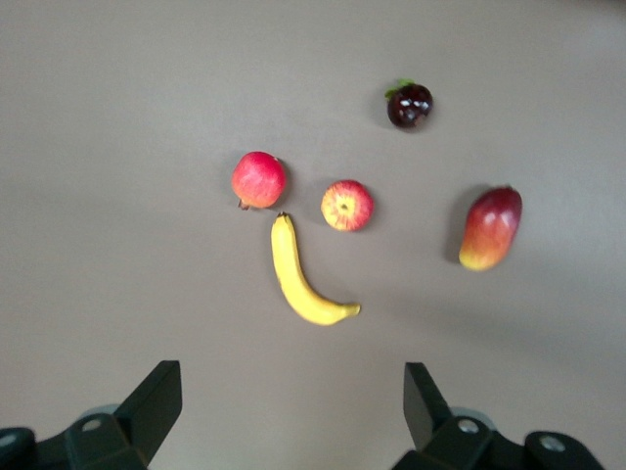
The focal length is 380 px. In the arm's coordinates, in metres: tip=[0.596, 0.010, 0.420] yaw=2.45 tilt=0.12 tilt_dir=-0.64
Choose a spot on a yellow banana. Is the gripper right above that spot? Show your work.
Yellow banana: pixel (298, 279)
Where the gripper would land: (342, 252)
Offset right in the image: about -0.065 m
Offset up in the image: about -0.037 m
Image right, in the arm's axes = (cos(yaw), sin(yaw)) = (cos(2.45), sin(2.45)) = (-0.770, 0.638)
Image up, in the arm's axes = (-sin(yaw), cos(yaw)) = (-0.638, -0.770)
Move = offset right * image right + offset up * image up = -0.065 * (-0.770, 0.638) + (-0.037) * (-0.638, -0.770) = (0.074, -0.013) m
Goal = tip + move = (0.596, 0.010) + (0.074, -0.013) = (0.670, -0.003) m
Distance to move = sqrt(0.074^2 + (-0.013)^2) = 0.075 m
Lined up (within 0.02 m)? 0.075 >= 0.02, so no
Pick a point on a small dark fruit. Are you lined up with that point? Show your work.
Small dark fruit: pixel (409, 105)
Where the gripper would land: (342, 252)
Offset right in the image: about 0.093 m
Offset up in the image: about 0.204 m
Image right, in the arm's axes = (cos(yaw), sin(yaw)) = (cos(2.45), sin(2.45)) = (-0.770, 0.638)
Image up, in the arm's axes = (-sin(yaw), cos(yaw)) = (-0.638, -0.770)
Move = offset right * image right + offset up * image up = 0.093 * (-0.770, 0.638) + 0.204 * (-0.638, -0.770) = (-0.202, -0.098) m
Goal = tip + move = (0.596, 0.010) + (-0.202, -0.098) = (0.394, -0.088) m
Distance to move = sqrt((-0.202)^2 + (-0.098)^2) = 0.225 m
Lined up (within 0.02 m)? 0.225 >= 0.02, so no
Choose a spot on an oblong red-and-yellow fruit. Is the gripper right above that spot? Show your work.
Oblong red-and-yellow fruit: pixel (491, 228)
Where the gripper would land: (342, 252)
Offset right in the image: about 0.201 m
Offset up in the image: about 0.040 m
Image right, in the arm's axes = (cos(yaw), sin(yaw)) = (cos(2.45), sin(2.45)) = (-0.770, 0.638)
Image up, in the arm's axes = (-sin(yaw), cos(yaw)) = (-0.638, -0.770)
Move = offset right * image right + offset up * image up = 0.201 * (-0.770, 0.638) + 0.040 * (-0.638, -0.770) = (-0.180, 0.097) m
Goal = tip + move = (0.596, 0.010) + (-0.180, 0.097) = (0.416, 0.107) m
Distance to move = sqrt((-0.180)^2 + 0.097^2) = 0.204 m
Lined up (within 0.02 m)? 0.204 >= 0.02, so no
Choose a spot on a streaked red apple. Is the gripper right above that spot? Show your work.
Streaked red apple: pixel (347, 206)
Where the gripper would land: (342, 252)
Offset right in the image: about 0.010 m
Offset up in the image: about 0.072 m
Image right, in the arm's axes = (cos(yaw), sin(yaw)) = (cos(2.45), sin(2.45)) = (-0.770, 0.638)
Image up, in the arm's axes = (-sin(yaw), cos(yaw)) = (-0.638, -0.770)
Move = offset right * image right + offset up * image up = 0.010 * (-0.770, 0.638) + 0.072 * (-0.638, -0.770) = (-0.054, -0.049) m
Goal = tip + move = (0.596, 0.010) + (-0.054, -0.049) = (0.542, -0.039) m
Distance to move = sqrt((-0.054)^2 + (-0.049)^2) = 0.073 m
Lined up (within 0.02 m)? 0.073 >= 0.02, so no
